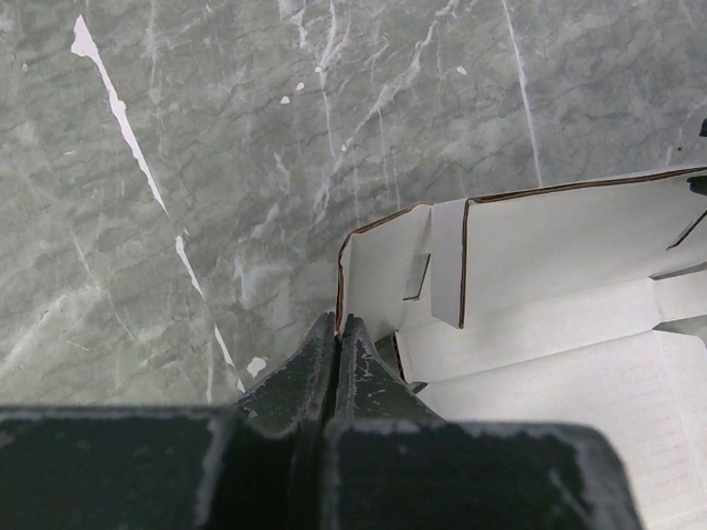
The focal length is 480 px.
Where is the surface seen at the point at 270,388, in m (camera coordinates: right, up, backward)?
(-0.015, -0.023, -0.089)

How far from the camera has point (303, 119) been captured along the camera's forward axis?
223 mm

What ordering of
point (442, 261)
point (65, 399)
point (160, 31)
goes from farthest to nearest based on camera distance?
point (160, 31), point (65, 399), point (442, 261)

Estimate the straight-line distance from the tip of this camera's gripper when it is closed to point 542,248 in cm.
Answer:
7.9

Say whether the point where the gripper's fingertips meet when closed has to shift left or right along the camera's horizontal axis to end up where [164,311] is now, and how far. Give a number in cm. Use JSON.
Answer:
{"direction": "left", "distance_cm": 7.3}

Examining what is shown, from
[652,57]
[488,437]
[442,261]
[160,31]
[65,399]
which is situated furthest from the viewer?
[652,57]

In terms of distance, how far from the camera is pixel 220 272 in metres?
0.199

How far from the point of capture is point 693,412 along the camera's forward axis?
0.219 metres

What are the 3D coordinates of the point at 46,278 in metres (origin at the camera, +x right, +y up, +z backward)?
(-0.119, -0.005, -0.187)

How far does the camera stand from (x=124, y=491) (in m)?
0.031

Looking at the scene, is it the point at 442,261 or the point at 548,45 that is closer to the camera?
the point at 442,261

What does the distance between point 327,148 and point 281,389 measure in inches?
6.09

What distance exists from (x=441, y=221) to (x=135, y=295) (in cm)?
12.5

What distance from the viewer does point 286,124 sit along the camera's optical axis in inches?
8.71

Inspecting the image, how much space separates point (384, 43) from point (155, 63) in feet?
0.363

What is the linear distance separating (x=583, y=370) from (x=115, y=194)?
21.8cm

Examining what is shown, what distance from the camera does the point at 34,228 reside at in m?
0.191

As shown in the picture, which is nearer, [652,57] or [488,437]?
[488,437]

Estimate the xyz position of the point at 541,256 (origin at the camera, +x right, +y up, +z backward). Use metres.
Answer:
(0.071, 0.003, -0.177)

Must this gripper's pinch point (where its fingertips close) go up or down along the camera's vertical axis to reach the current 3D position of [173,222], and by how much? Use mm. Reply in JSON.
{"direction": "up", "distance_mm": 36}

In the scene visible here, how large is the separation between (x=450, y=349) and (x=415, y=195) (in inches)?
2.84

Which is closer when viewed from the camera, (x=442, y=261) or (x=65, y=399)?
(x=442, y=261)

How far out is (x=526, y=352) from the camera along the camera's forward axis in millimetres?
210

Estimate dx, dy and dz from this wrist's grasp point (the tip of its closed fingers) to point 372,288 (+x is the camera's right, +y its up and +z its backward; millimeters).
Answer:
(9, 10, -14)

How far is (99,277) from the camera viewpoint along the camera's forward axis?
7.51 inches

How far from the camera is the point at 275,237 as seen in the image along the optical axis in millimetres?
207
